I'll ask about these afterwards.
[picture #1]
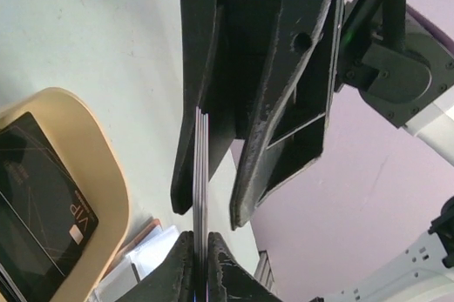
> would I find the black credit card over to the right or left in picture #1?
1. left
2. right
1.
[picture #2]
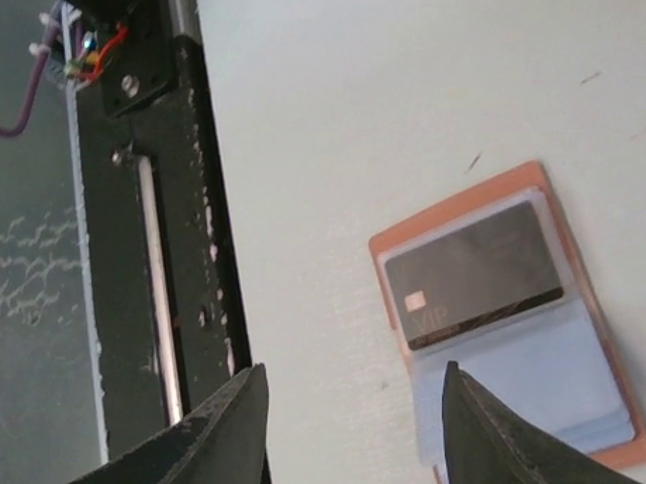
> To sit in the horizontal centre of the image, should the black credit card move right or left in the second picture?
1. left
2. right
1.
